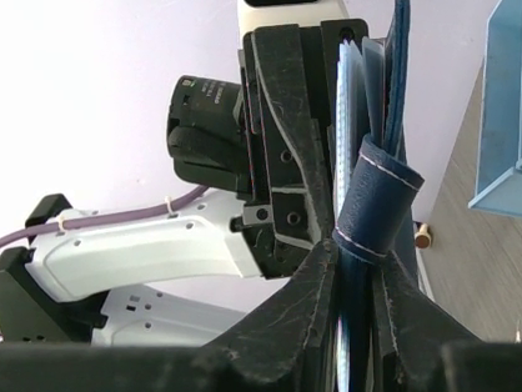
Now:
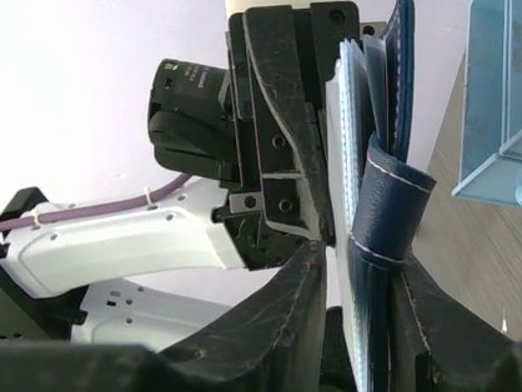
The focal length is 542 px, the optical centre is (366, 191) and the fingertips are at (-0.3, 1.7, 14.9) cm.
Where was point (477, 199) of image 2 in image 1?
[493, 211]
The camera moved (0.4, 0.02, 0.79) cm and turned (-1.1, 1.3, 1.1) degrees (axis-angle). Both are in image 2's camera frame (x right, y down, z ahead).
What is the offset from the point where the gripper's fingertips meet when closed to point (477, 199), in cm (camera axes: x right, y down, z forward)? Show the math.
In image 1: (493, 211)
Lens distortion: small
Without the rotation = (493, 211) rotated by (1.1, -1.3, -1.1) degrees = (480, 198)
Shift in x = 480 - 477 = 3 px, too small to triangulate
Depth ≈ 37.3 cm
Right of the camera = (x - centre x) × depth / focal length = (477 - 366) × 37.3 / 542 = 7.6 cm
Down from the camera = (y - centre y) × depth / focal length = (199 - 191) × 37.3 / 542 = 0.6 cm
From the fingertips = (right, down, depth) - fingertips = (7.6, 0.6, 37.3) - (-0.3, 1.7, 14.9) = (7.9, -1.1, 22.4) cm
Between the fingers? no
